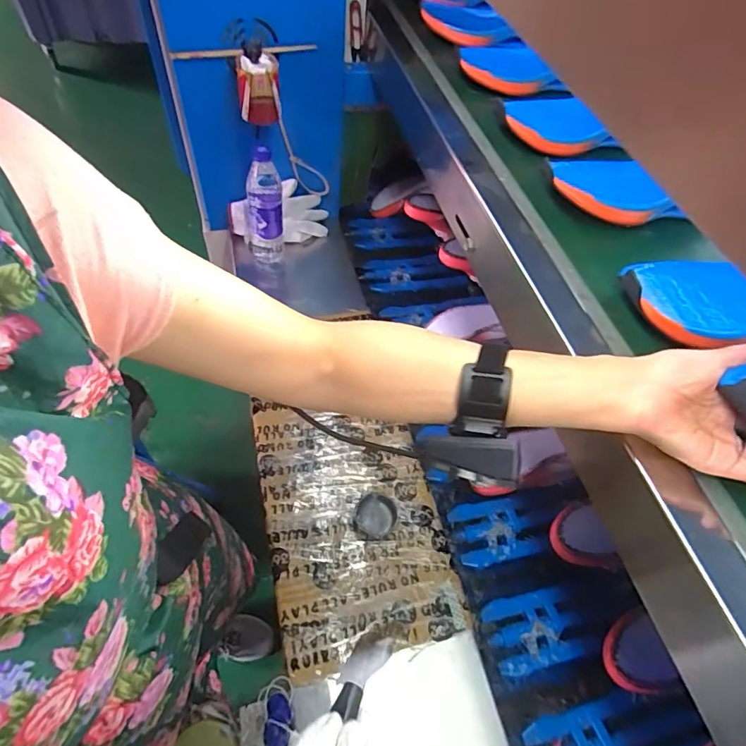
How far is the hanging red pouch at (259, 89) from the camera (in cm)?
81.9
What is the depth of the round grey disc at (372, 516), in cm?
71.0
